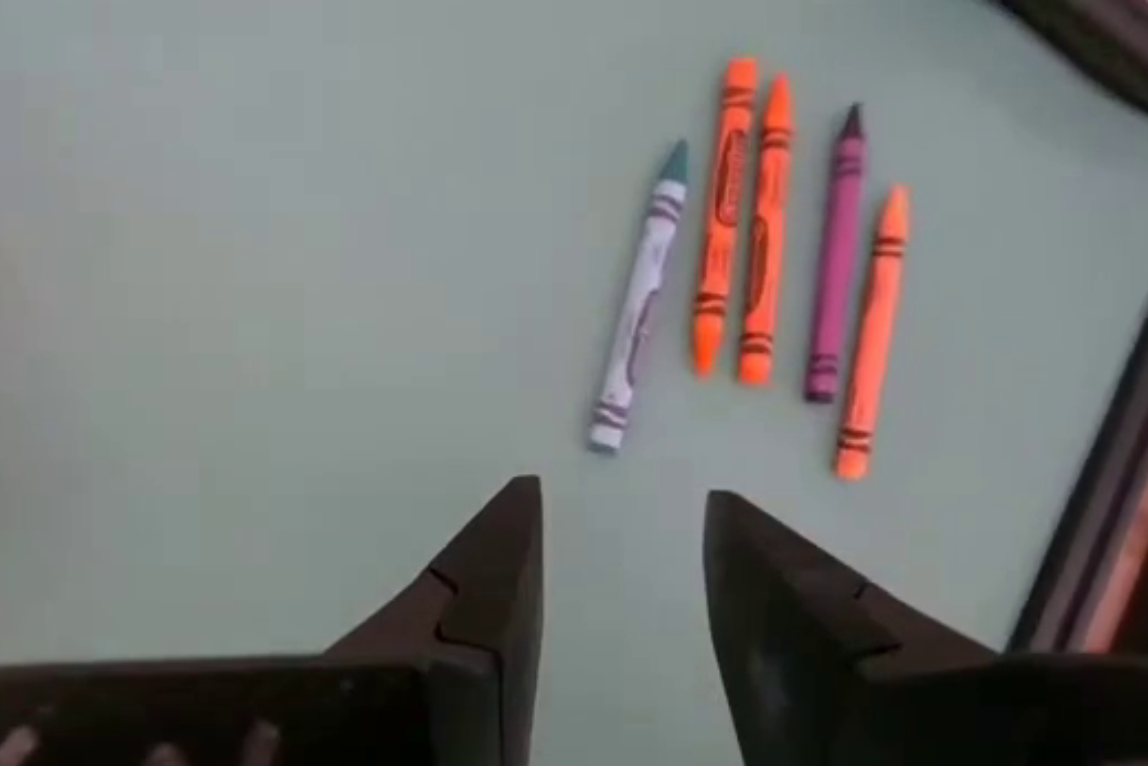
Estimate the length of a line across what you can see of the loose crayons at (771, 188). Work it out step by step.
Real span ≈ 9.2 cm
Edges: (754, 385), (782, 75)
Span in the image = √((782 - 754)² + (385 - 75)²) = 311 px
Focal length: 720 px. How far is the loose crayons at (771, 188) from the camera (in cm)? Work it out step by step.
Distance = focal length × real span / span in the image = 720 × 9.2 / 311 = 21.3 cm
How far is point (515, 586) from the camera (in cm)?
7.5
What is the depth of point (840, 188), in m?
0.22
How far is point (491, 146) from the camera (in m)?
0.20
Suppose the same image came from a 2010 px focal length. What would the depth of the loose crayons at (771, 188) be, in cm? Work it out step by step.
Distance = focal length × real span / span in the image = 2010 × 9.2 / 311 = 59.5 cm
